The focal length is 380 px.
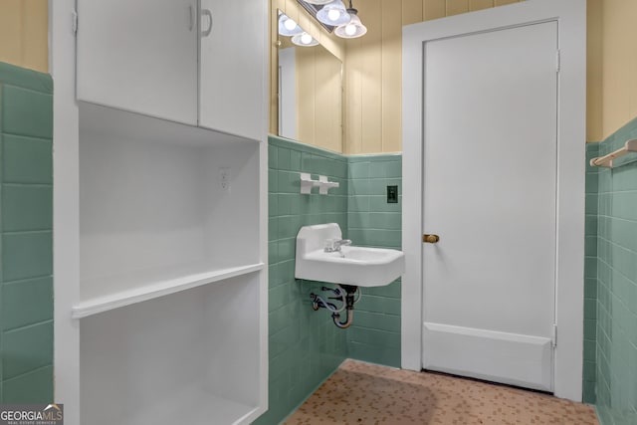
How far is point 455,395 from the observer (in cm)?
214

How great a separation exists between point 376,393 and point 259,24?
203 centimetres

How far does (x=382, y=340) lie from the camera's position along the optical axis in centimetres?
254

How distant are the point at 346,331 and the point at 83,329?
5.69 ft

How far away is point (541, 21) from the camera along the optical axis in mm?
2105

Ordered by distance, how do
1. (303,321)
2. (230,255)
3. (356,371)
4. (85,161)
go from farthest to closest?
1. (356,371)
2. (303,321)
3. (230,255)
4. (85,161)

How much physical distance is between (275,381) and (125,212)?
104 cm

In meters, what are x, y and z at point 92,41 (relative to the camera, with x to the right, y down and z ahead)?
(-0.58, -0.44, 0.96)

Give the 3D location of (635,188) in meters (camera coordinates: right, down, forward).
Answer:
(1.18, -0.09, 1.40)

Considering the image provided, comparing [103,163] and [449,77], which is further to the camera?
[449,77]

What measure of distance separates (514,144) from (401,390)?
1.59 meters

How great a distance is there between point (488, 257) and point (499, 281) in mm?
153

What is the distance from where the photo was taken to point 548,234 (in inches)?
84.1

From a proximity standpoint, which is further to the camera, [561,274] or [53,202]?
[561,274]

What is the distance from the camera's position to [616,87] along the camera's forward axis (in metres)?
1.72

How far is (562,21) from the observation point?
2.06 m

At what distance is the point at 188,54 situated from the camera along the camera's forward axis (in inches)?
48.8

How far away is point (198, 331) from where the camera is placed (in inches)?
70.0

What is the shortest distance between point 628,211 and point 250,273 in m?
1.56

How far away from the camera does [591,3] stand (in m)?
2.03

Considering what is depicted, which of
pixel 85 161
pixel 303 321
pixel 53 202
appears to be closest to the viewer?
pixel 53 202

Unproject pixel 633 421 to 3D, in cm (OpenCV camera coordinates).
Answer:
(113, 75, 134)
